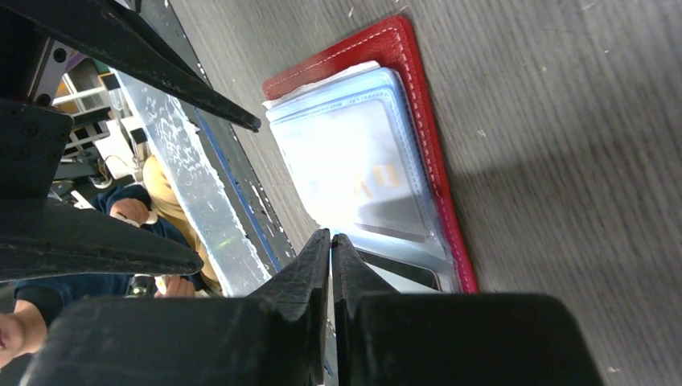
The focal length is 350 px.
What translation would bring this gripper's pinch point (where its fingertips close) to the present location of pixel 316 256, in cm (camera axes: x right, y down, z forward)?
(-0.4, 0.1, -3.8)

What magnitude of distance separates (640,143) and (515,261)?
5.0 centimetres

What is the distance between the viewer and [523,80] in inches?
3.27

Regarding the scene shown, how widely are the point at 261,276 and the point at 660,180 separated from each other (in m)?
0.380

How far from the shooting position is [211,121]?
0.993ft

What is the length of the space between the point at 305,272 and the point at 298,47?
0.335 ft

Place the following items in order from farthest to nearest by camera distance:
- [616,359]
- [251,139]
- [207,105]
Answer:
[251,139] > [207,105] > [616,359]

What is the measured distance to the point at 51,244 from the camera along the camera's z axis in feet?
0.365

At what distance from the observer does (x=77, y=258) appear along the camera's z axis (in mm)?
116

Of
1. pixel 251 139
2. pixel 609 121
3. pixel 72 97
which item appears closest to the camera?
pixel 609 121

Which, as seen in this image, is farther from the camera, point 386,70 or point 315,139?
point 315,139

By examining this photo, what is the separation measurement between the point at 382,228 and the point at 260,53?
112 mm

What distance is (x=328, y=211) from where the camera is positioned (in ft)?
0.583

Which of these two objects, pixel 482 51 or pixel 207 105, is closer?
pixel 482 51

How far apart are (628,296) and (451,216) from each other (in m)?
0.050

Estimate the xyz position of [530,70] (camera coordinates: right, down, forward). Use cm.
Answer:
(4.5, -3.0, 8.1)

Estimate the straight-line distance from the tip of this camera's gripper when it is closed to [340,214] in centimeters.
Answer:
2.3

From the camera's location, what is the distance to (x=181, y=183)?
1.986 ft

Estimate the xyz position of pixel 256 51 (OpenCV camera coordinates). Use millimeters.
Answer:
(-43, -78, 184)

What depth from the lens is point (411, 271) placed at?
146 millimetres

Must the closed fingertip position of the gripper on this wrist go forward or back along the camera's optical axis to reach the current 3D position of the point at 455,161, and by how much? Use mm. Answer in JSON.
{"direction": "back", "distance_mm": 39}

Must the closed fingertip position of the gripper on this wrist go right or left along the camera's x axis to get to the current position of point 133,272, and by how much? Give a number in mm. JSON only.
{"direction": "left", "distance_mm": 73}

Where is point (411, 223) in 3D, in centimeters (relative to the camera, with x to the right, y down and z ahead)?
(2.8, 1.0, 13.0)

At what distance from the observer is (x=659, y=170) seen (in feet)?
0.230

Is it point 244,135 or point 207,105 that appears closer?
point 207,105

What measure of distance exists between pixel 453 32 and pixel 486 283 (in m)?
0.084

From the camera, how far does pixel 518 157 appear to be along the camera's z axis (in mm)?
93
